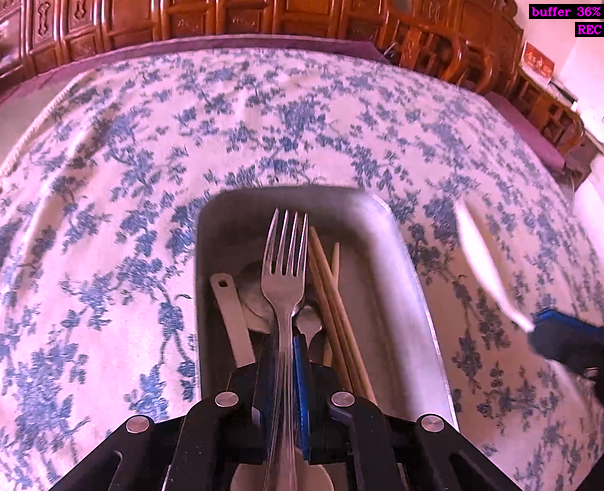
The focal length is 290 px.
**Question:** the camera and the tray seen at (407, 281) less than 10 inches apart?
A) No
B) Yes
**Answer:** B

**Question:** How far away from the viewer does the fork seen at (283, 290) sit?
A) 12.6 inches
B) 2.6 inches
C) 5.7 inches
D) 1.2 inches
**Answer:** C

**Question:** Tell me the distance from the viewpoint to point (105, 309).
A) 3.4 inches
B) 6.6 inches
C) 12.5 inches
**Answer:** B

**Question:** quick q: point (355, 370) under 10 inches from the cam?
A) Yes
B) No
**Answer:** A

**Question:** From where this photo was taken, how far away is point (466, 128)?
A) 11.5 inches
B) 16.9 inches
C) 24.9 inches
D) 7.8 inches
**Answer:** B

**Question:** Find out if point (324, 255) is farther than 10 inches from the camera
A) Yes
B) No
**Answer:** B

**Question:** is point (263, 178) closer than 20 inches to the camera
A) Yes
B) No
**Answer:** A

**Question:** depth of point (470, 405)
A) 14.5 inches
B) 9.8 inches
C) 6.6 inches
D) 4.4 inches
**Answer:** C

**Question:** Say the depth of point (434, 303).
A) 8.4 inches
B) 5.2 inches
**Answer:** A

